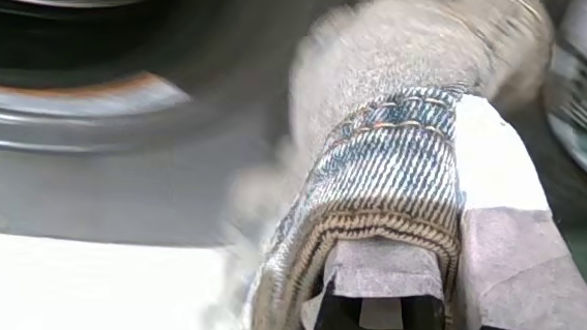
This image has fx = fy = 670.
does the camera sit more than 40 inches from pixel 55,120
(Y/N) N
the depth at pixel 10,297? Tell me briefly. The depth is 37.7 inches.
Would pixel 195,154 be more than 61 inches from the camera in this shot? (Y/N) N
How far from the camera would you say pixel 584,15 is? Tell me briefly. Estimated at 16.6 inches.
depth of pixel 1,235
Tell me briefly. I'd estimate 39.1 inches.
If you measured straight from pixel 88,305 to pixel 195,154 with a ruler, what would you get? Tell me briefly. Straight line: 13.8 inches.
